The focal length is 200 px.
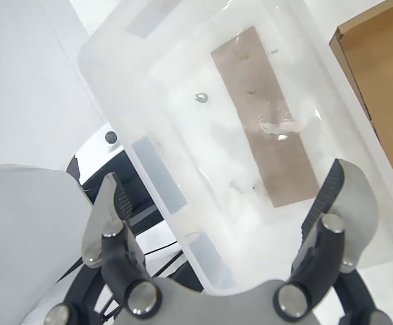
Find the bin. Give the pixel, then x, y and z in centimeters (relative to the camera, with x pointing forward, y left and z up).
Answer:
(191, 137), at (28.3, 0.2, 3.5)

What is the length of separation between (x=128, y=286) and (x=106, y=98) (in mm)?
201

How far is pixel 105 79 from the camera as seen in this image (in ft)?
0.74

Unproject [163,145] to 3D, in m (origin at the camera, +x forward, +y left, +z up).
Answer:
(0.292, 0.042, 0.025)

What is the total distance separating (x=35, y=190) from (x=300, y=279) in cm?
35.9

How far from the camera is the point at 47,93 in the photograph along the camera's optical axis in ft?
4.79

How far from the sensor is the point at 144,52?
25.4cm

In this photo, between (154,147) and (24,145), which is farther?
(24,145)

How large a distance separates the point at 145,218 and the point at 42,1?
5.368 ft

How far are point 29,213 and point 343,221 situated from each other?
1.163ft

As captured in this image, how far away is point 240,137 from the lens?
256 mm

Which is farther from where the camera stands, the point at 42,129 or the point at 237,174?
the point at 42,129

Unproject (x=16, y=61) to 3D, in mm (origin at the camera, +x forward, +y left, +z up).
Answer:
(1523, 1340, 747)

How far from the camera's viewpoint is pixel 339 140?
0.21m

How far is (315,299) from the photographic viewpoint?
58 millimetres

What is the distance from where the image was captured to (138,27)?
0.21 metres

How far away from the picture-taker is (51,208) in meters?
0.31

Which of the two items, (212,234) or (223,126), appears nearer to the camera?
(223,126)
